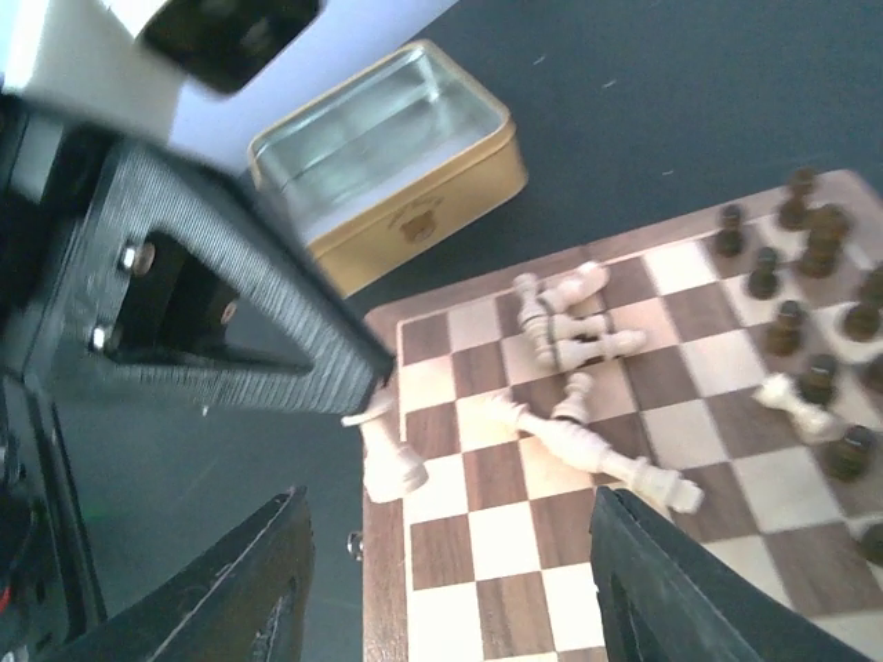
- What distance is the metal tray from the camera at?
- 51.1 cm
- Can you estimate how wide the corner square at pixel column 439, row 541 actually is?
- 2.8 cm
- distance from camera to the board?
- 23.9 cm
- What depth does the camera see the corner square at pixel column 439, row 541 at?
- 25.2 cm
